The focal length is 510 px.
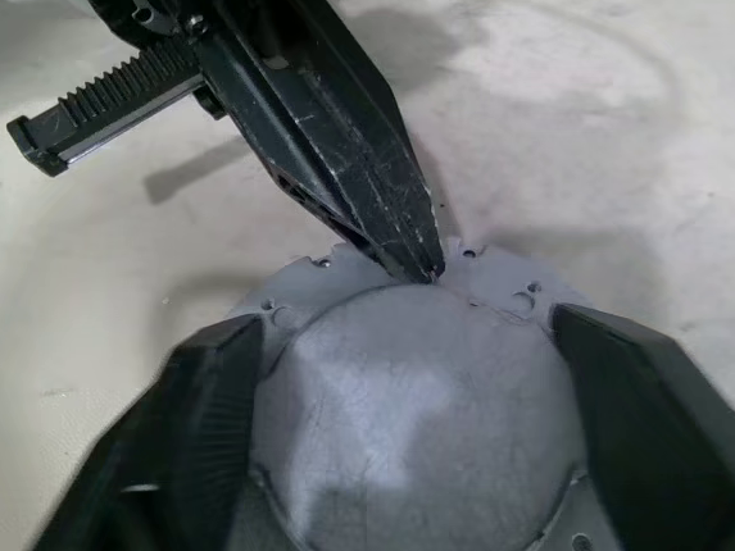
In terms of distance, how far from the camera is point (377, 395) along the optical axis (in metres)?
0.09

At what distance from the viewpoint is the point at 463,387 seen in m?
0.09

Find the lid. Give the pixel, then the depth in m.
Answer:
(417, 428), 0.090 m

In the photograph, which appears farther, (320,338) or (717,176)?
(717,176)

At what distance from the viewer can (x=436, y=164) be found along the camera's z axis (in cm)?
17.6

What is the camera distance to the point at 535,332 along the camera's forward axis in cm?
10.0

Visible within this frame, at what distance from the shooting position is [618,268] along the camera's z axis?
155 millimetres

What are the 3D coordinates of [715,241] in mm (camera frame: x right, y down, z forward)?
(109, -11, 159)

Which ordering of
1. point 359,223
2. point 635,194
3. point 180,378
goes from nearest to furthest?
point 180,378 → point 359,223 → point 635,194

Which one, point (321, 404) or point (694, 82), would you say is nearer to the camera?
point (321, 404)

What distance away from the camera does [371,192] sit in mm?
106

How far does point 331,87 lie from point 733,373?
0.13 meters

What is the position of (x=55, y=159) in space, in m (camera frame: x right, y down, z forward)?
(-0.073, -0.027, 0.117)

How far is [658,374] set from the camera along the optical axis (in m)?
0.07

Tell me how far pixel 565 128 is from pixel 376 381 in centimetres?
13.5

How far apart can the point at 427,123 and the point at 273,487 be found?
0.14 m

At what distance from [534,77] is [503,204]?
0.210 ft

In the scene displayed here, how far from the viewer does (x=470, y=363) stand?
0.10 meters
